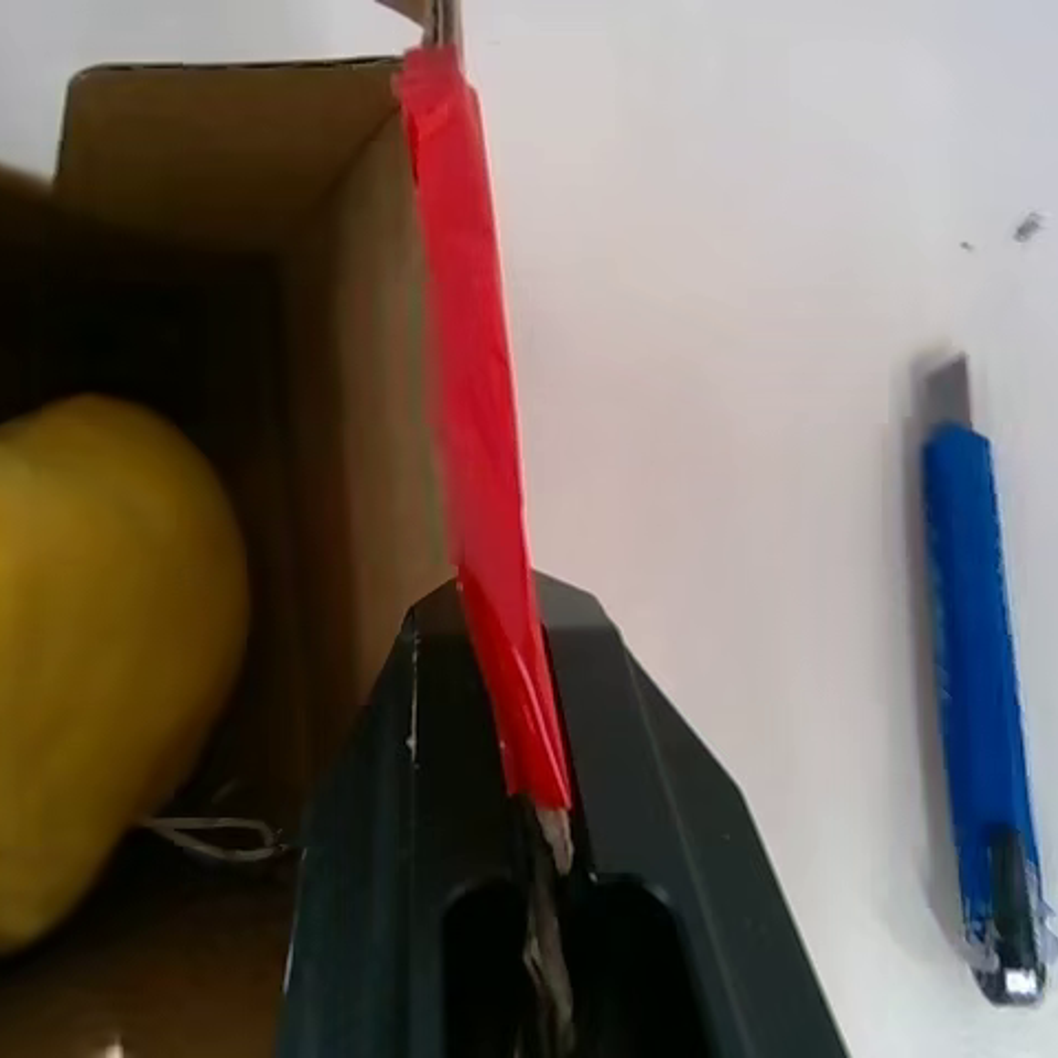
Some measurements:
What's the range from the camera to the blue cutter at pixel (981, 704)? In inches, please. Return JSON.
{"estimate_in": 7.2}
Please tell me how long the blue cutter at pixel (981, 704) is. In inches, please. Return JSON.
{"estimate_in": 4.9}
